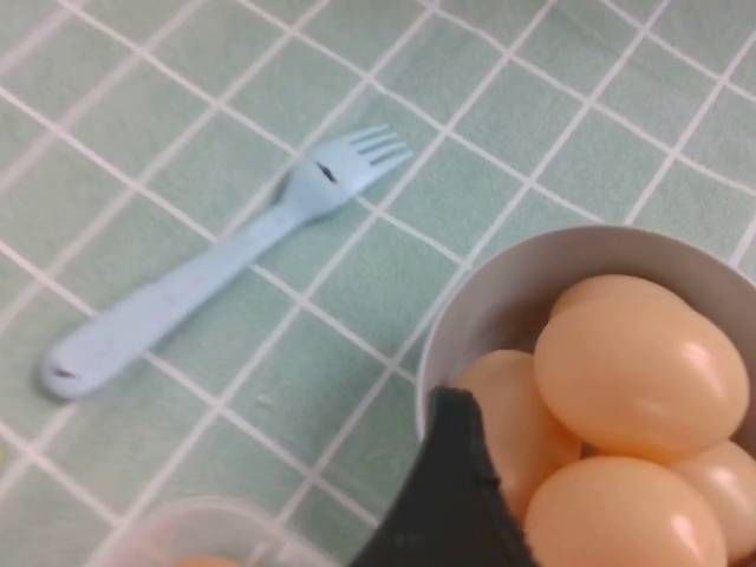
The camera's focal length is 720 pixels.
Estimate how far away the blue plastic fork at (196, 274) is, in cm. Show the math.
True size ≈ 16.0 cm
Opposite edges: (46, 386), (390, 132)
Size in the image = sqrt((390 - 46)^2 + (386 - 132)^2) = 428 px
Distance = focal length * true size / size in the image = 720 * 16.0 / 428 = 26.9 cm
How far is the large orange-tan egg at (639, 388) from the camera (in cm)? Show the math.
True size ≈ 4.4 cm
Opposite edges: (628, 455), (654, 299)
Size in the image = sqrt((654 - 628)^2 + (455 - 299)^2) = 158 px
Distance = focal length * true size / size in the image = 720 * 4.4 / 158 = 20.1 cm
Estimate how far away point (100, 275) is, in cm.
27.1
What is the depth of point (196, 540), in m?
0.225
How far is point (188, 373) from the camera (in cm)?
25.6
